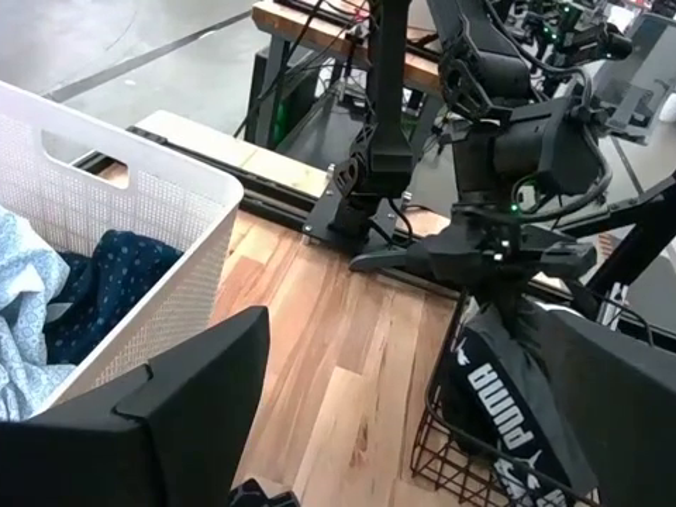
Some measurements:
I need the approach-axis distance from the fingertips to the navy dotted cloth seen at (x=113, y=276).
214 mm

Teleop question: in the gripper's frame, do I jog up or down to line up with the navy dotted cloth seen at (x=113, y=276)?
down

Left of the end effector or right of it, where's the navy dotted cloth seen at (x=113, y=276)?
left

